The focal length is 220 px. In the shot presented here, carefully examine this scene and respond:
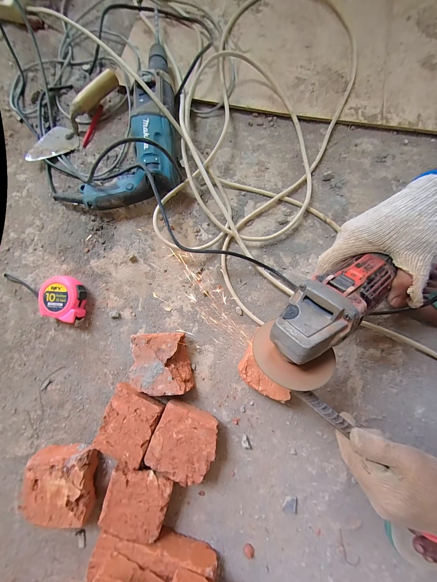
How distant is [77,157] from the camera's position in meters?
0.486

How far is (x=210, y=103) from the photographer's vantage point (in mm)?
491

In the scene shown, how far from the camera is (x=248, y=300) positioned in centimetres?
45.5

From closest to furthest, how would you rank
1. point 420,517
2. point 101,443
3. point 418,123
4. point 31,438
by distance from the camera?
point 420,517 < point 101,443 < point 31,438 < point 418,123

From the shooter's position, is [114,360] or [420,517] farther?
[114,360]

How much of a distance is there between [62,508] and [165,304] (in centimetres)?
36.0

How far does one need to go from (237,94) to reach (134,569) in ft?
2.882

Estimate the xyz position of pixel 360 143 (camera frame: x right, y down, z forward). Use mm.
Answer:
(302, -318, 490)

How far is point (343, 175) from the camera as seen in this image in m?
0.482

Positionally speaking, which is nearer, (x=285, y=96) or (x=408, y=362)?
(x=408, y=362)

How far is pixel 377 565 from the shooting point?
38.2 cm

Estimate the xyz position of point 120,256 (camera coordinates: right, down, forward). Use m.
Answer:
(-0.212, -0.075, 0.461)

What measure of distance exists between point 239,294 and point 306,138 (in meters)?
0.379

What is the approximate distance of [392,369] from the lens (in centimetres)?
42.7

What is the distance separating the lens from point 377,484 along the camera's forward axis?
258 millimetres

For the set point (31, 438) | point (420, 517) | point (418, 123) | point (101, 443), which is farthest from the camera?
point (418, 123)

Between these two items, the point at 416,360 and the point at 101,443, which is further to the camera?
the point at 416,360

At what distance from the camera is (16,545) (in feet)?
1.237

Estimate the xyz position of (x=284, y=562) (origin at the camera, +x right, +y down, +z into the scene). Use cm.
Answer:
(10.5, 44.9, 38.6)

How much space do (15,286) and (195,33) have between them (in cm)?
67.5

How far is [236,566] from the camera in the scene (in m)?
0.389

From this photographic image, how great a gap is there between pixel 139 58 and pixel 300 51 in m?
0.358

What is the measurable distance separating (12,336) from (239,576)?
59.9cm
